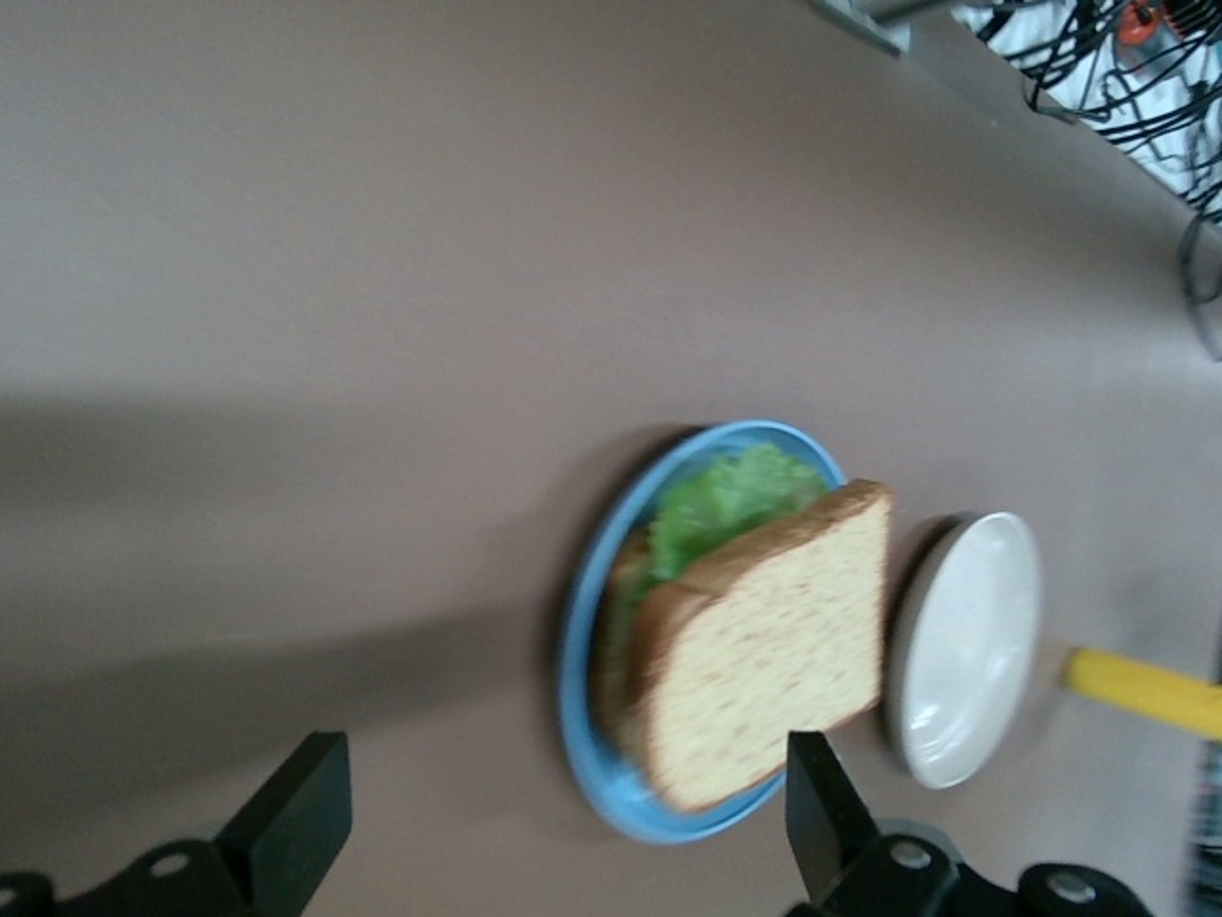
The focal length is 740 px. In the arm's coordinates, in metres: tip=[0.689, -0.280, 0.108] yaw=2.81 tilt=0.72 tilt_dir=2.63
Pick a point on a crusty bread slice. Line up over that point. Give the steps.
Crusty bread slice: pixel (757, 648)
Spot straight below the gripper: (355, 594)
Error right in the picture ≈ 0.138 m
Error up in the picture ≈ -0.042 m
Picture right, in the arm's axes = (cos(yaw), sin(yaw)) = (cos(2.81), sin(2.81)) = (-0.946, 0.326)
Picture up, in the arm's axes = (-sin(yaw), cos(yaw)) = (-0.326, -0.946)
Move = error right × picture right + error up × picture up = 0.138 × (-0.946, 0.326) + (-0.042) × (-0.326, -0.946) = (-0.117, 0.085) m
Target = tip + move = (0.689, -0.280) + (-0.117, 0.085) = (0.572, -0.195) m
Length of the move = √((-0.117)² + 0.085²) = 0.145 m
Lined up already (within 0.02 m)? 0.145 ≥ 0.02, so no
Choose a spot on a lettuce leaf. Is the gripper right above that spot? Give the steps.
Lettuce leaf: pixel (760, 486)
Spot straight below the gripper: (355, 594)
Error right in the picture ≈ 0.185 m
Error up in the picture ≈ 0.012 m
Picture right, in the arm's axes = (cos(yaw), sin(yaw)) = (cos(2.81), sin(2.81)) = (-0.946, 0.326)
Picture up, in the arm's axes = (-sin(yaw), cos(yaw)) = (-0.326, -0.946)
Move = error right × picture right + error up × picture up = 0.185 × (-0.946, 0.326) + 0.012 × (-0.326, -0.946) = (-0.179, 0.049) m
Target = tip + move = (0.689, -0.280) + (-0.179, 0.049) = (0.510, -0.231) m
Length of the move = √((-0.179)² + 0.049²) = 0.186 m
Lined up (within 0.02 m)? 0.186 ≥ 0.02, so no
